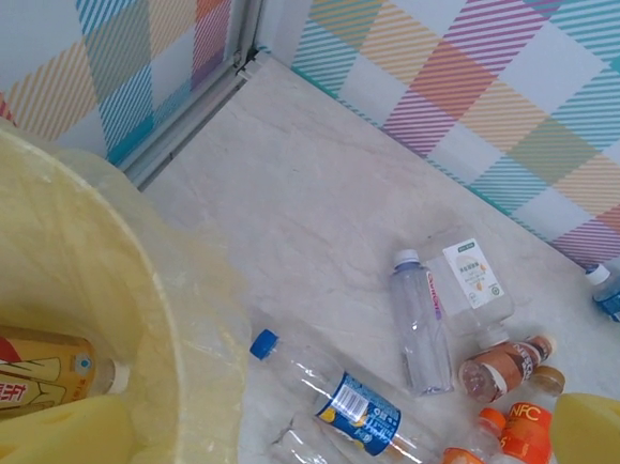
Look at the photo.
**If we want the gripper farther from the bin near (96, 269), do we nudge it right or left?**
right

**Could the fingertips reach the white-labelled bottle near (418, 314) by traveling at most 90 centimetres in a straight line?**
yes

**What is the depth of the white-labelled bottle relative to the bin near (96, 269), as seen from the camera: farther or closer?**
farther

